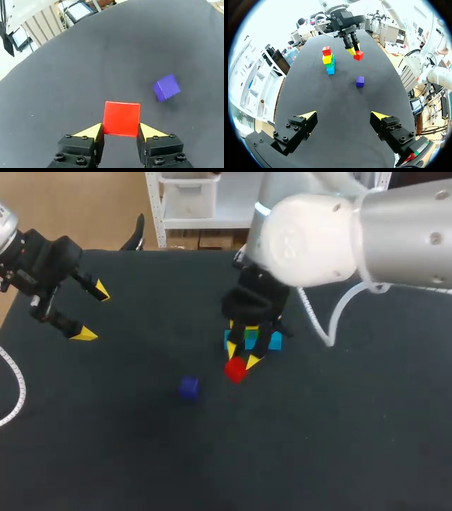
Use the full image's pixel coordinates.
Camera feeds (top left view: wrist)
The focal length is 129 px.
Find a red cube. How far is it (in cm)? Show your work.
Pixel: (121, 117)
Endpoints: (103, 117), (139, 120)
Size in pixels = √((139 − 103)² + (120 − 117)²) = 36 px
Real size ≈ 3.3 cm
Distance = focal length × real size ÷ size in pixels = 129 × 3.3 ÷ 36 = 11.8 cm
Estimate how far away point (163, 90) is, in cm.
18.3
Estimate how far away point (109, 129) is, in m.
0.110
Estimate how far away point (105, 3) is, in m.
1.313
